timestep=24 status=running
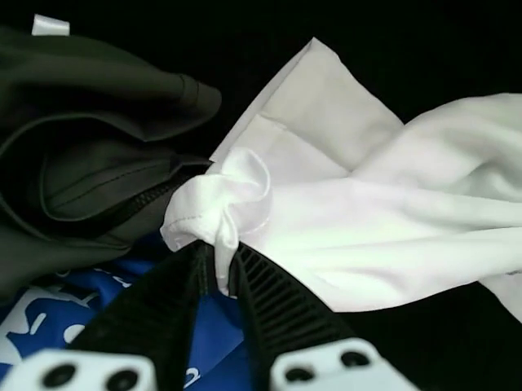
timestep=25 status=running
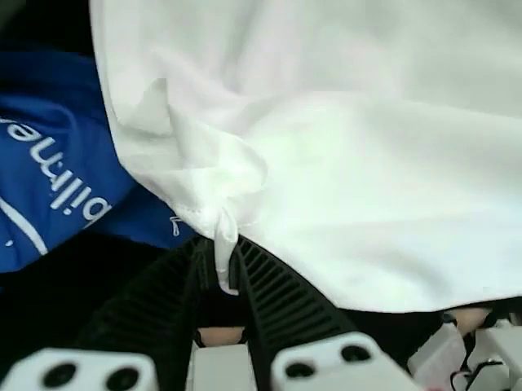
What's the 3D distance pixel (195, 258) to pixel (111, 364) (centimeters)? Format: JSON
{"estimate_cm": 4.7}

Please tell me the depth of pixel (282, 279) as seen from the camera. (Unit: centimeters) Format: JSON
{"estimate_cm": 10.6}

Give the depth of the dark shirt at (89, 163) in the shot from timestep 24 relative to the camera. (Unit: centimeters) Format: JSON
{"estimate_cm": 16.1}

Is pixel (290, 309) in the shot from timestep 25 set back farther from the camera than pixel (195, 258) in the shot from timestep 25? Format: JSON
{"estimate": false}

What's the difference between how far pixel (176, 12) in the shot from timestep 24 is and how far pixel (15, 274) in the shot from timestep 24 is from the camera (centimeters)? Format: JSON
{"estimate_cm": 4.9}

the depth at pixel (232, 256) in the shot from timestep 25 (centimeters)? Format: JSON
{"estimate_cm": 12.5}

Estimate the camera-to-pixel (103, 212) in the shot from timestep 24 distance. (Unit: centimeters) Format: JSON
{"estimate_cm": 16.0}

